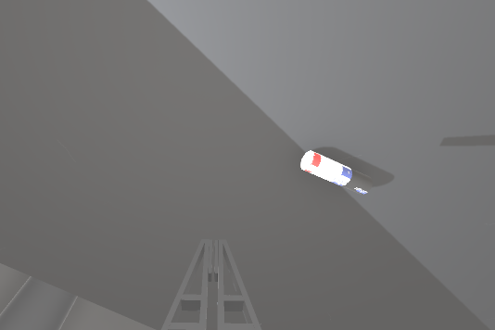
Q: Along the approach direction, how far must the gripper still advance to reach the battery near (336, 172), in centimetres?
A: approximately 9.3 cm
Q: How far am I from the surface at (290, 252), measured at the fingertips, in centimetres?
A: approximately 19.2 cm
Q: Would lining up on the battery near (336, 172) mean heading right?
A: yes
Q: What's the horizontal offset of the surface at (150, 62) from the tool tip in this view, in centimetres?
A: 4.9 cm to the left
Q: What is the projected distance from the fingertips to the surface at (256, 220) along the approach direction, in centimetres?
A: approximately 10.8 cm
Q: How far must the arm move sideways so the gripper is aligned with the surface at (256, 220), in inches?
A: 1.7 in to the right
